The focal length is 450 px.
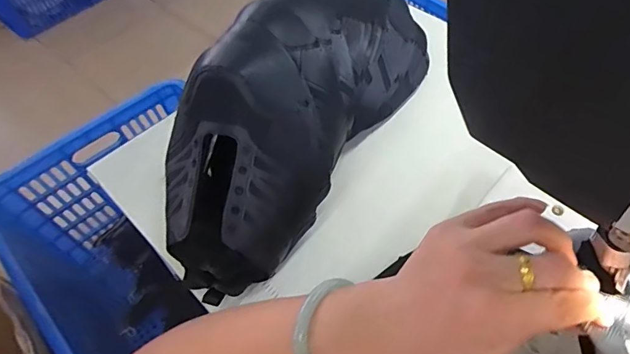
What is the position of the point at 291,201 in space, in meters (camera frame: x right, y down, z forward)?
(-0.022, 0.024, 0.454)

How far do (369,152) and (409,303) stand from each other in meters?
0.34

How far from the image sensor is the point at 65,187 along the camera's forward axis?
94.5 cm

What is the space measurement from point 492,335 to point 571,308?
1.65 inches

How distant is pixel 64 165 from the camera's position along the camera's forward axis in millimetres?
908

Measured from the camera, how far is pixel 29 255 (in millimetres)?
787

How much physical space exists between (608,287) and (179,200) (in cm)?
37.8

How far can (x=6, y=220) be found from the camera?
2.948ft

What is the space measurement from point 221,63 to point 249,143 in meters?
0.08

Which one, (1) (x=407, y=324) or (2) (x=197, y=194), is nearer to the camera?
(1) (x=407, y=324)

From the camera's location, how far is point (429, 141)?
0.58 metres

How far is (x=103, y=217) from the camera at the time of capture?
105.1 centimetres

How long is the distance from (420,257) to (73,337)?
84.3 centimetres

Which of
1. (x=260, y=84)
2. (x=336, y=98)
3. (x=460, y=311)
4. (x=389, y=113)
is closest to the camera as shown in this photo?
(x=460, y=311)

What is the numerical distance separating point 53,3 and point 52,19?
0.522 ft

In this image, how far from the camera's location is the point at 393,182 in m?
0.59

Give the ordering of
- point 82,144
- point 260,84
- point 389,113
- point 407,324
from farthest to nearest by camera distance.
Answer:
point 82,144
point 389,113
point 260,84
point 407,324

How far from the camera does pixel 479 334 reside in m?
0.21

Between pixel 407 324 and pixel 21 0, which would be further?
pixel 21 0

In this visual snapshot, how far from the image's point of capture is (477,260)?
218 millimetres

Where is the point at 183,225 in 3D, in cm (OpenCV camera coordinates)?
(-12.5, 4.7, 45.7)

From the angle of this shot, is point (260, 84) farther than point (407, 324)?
Yes

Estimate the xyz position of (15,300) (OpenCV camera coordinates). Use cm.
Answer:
(-40.9, 16.9, 68.6)
